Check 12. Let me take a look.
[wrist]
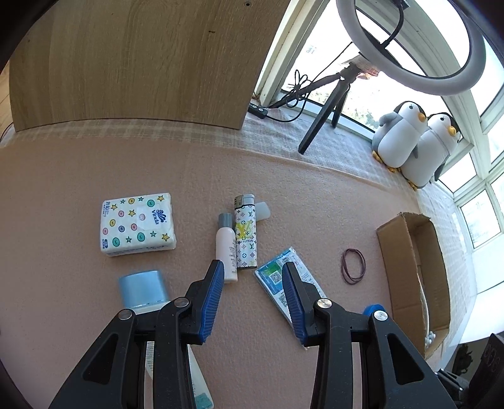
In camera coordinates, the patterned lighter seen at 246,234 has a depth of 20.1 cm.
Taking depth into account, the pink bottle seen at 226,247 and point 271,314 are 8.5 cm apart.
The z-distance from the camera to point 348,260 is 24.9 cm.
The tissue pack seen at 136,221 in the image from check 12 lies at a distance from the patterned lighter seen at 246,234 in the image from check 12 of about 11.0 cm.
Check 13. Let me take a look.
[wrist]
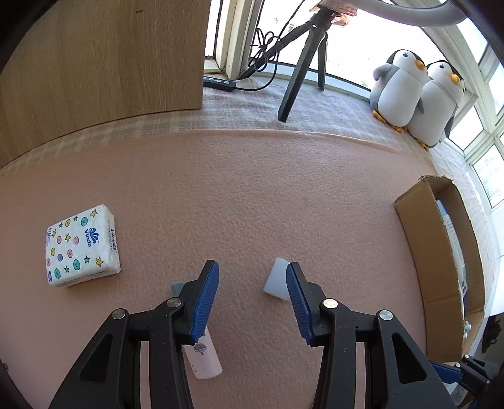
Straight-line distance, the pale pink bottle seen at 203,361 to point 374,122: 49.1 cm.
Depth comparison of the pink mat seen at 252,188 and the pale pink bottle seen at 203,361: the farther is the pink mat.
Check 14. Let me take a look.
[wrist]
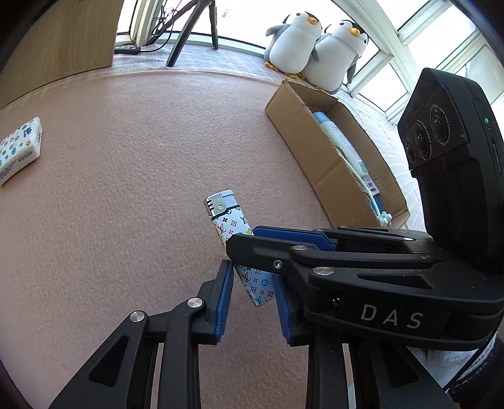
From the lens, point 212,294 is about 8.3 cm away.
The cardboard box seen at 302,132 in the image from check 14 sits 23.2 cm from the camera.
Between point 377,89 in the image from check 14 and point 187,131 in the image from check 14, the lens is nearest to point 187,131 in the image from check 14.
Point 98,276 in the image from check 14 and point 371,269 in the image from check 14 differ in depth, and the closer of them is point 371,269 in the image from check 14.
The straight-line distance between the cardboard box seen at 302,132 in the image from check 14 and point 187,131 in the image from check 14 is 14.4 cm.
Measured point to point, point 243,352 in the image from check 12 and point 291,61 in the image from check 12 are 46.1 cm apart.
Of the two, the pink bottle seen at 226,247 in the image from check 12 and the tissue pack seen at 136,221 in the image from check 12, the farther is the pink bottle.
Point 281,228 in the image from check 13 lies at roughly 17.3 cm from the camera.
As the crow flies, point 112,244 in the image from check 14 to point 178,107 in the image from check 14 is 18.5 cm.
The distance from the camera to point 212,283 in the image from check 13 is 10.4 cm.
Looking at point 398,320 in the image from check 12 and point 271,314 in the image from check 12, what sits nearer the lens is point 271,314 in the image from check 12.
